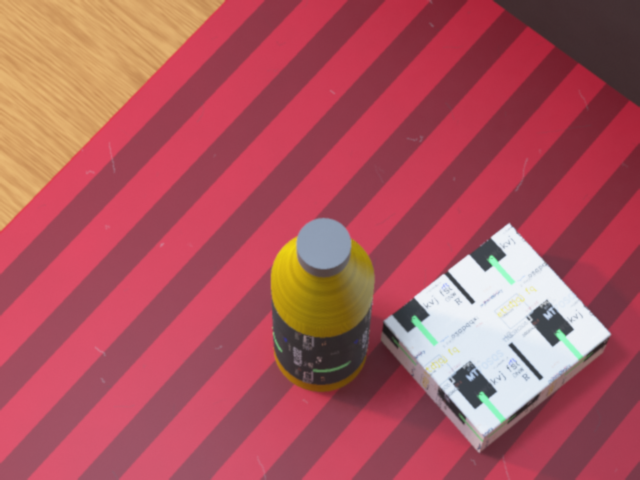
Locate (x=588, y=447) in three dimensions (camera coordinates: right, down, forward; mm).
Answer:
(168, 129, 1203)

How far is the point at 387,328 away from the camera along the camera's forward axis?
119.5 cm

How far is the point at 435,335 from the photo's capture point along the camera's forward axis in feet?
3.900

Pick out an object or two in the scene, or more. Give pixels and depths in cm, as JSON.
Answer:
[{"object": "box", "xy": [494, 337], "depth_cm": 118.9}]

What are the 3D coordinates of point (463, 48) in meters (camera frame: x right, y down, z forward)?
(0.097, -0.130, 1.304)

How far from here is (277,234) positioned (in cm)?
125.3

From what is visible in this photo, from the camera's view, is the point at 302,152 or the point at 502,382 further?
the point at 302,152

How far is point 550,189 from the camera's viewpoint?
1.267 meters

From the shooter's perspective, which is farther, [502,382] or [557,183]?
[557,183]

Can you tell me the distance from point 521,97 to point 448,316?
0.182m

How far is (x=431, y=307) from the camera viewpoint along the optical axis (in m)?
1.196

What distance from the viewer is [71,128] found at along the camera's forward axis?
218.1 cm

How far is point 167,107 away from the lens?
1286 millimetres

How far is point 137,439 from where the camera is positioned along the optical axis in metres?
1.202

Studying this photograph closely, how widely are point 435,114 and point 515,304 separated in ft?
0.521

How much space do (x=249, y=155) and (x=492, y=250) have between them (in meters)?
0.179

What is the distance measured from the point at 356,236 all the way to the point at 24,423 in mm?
244
